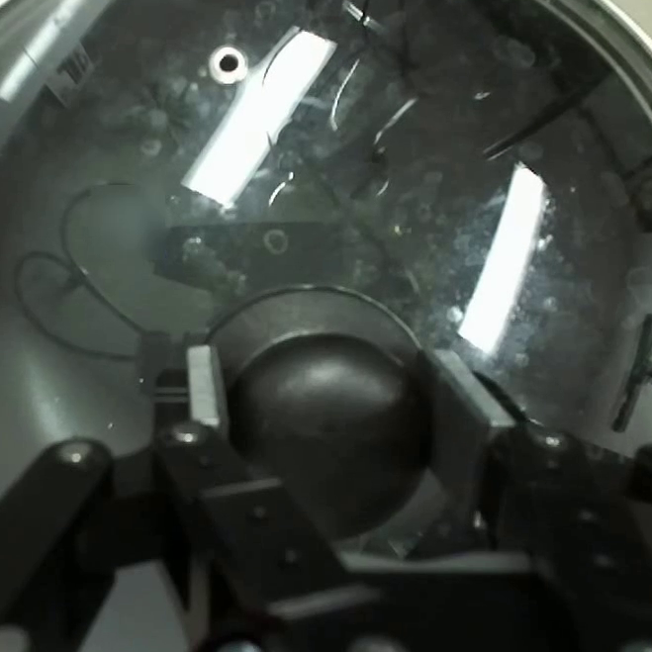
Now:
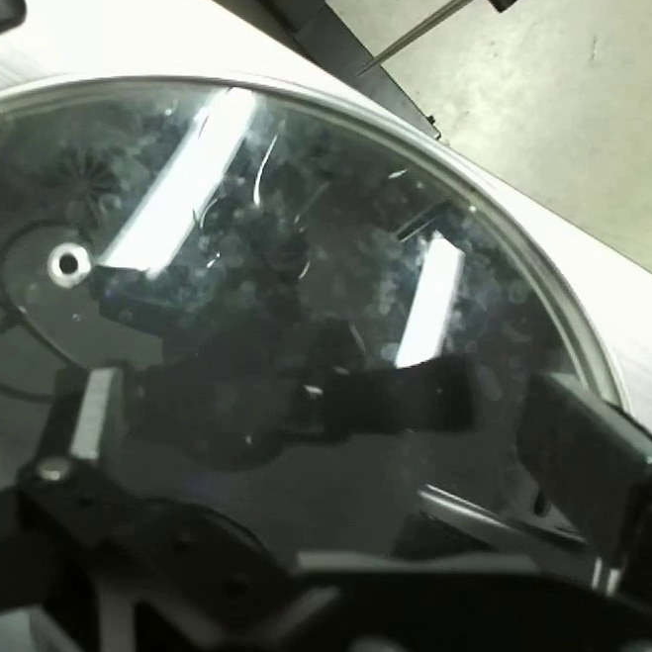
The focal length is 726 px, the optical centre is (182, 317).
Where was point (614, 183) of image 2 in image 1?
hidden
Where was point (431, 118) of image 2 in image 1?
hidden
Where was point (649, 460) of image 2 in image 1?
on the gripper
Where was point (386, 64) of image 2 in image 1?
hidden
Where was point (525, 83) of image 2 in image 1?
hidden
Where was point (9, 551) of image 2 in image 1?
on the gripper
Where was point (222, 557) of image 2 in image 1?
on the gripper
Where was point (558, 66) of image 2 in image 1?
hidden
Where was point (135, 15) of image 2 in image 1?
out of view
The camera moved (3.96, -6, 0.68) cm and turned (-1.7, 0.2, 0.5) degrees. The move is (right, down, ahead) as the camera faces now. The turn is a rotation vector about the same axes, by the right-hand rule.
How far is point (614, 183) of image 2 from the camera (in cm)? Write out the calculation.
Match in image 1: hidden, so can't triangulate
Depth ≈ 115.5 cm
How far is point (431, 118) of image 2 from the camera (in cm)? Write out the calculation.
Match in image 1: hidden, so can't triangulate
Depth ≈ 114.0 cm
